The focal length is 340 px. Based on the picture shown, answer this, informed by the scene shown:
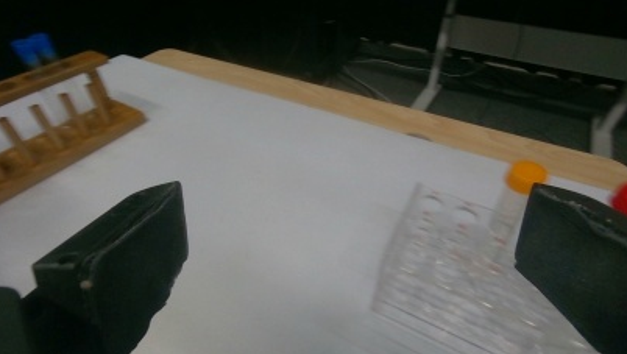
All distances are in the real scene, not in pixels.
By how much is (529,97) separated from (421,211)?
6.007ft

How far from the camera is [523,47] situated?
1458mm

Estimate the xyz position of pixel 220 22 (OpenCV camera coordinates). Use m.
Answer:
(-0.437, -0.728, 1.591)

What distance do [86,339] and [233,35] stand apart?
1752mm

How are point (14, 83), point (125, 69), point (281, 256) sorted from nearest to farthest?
point (281, 256) < point (14, 83) < point (125, 69)

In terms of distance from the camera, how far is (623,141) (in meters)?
1.42

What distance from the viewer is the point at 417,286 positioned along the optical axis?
10.70 inches

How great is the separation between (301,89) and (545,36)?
1358 mm

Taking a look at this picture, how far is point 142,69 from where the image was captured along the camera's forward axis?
0.58 m

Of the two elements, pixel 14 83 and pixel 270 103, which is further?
pixel 270 103

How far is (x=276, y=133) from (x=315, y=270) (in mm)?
207

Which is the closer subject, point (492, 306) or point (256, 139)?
point (492, 306)

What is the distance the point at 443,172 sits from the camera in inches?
14.87

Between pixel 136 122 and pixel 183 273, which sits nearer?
pixel 183 273

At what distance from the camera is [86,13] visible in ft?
3.89

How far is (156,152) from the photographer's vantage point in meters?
0.41

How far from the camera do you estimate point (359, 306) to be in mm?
263

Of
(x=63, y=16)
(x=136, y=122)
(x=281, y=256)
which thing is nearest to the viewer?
(x=281, y=256)

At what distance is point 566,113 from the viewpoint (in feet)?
5.22

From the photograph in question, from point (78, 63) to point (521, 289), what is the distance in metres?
0.49

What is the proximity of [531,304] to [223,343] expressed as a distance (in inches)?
7.93

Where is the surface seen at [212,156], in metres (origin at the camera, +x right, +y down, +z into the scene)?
(-0.119, -0.024, 0.401)

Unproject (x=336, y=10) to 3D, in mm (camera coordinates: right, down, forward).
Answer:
(114, -840, 1695)
